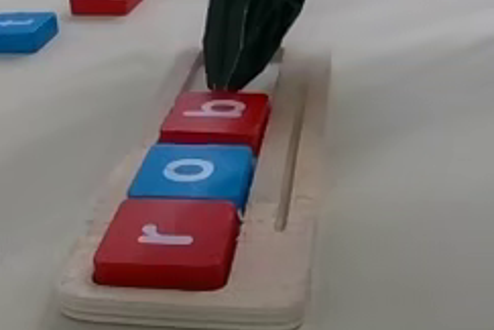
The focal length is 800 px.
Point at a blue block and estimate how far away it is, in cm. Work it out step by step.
Location: (177, 172)
Opposite edges: (141, 168), (250, 179)
Size in pixels = sqrt((250 - 141)^2 + (179 - 168)^2) = 110 px
Real size: about 3.2 cm
Depth = focal length * real size / size in pixels = 800 * 3.2 / 110 = 23.3 cm
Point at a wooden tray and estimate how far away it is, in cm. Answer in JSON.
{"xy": [263, 300], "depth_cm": 18.5}
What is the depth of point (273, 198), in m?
0.220
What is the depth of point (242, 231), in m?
0.209
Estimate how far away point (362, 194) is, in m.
0.236
